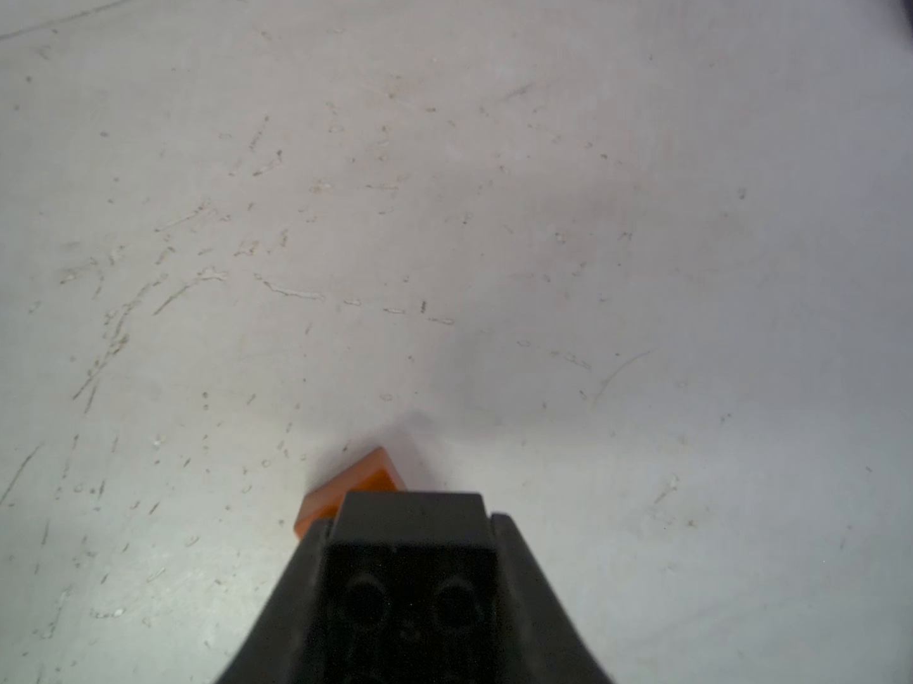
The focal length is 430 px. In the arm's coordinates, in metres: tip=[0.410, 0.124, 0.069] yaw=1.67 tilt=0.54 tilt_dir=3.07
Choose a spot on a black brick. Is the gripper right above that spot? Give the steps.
Black brick: pixel (412, 578)
Going straight down, the gripper lands at: (409, 542)
Gap right in the picture ≈ -0.002 m
Gap up in the picture ≈ 0.002 m
Picture right, in the arm's axes = (cos(yaw), sin(yaw)) = (cos(1.67), sin(1.67)) = (-0.099, 0.995)
Picture up, in the arm's axes = (-sin(yaw), cos(yaw)) = (-0.995, -0.099)
Move = gap right * picture right + gap up * picture up = -0.002 * (-0.099, 0.995) + 0.002 * (-0.995, -0.099) = (-0.002, -0.002) m
New position = tip + move = (0.410, 0.124) + (-0.002, -0.002) = (0.408, 0.122) m
Length of the move = sqrt((-0.002)^2 + (-0.002)^2) = 0.003 m
Lined up (within 0.02 m)? 0.003 < 0.02, so yes
